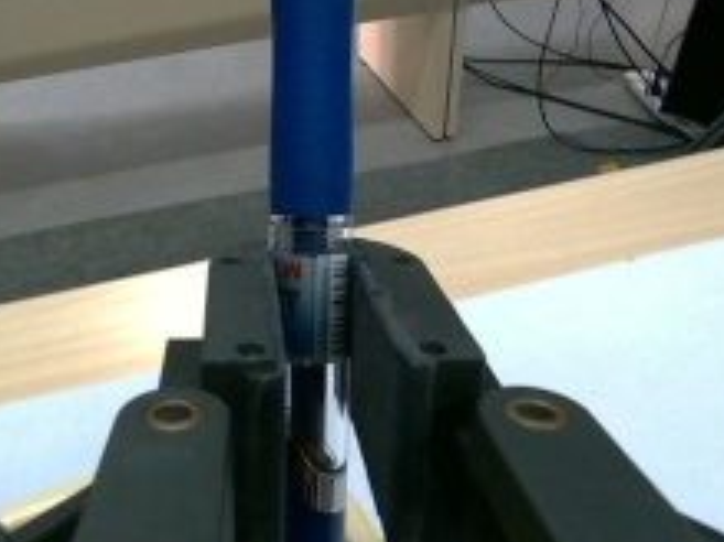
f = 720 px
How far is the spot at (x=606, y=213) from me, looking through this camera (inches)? ~17.5 inches
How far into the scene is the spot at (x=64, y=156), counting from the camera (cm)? ~177.6 centimeters
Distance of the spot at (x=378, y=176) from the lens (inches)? ~64.6 inches
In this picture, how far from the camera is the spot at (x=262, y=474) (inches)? ~2.9 inches
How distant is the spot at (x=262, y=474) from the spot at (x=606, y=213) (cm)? ~40.4 centimeters
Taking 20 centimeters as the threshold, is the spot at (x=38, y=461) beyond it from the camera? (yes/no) yes
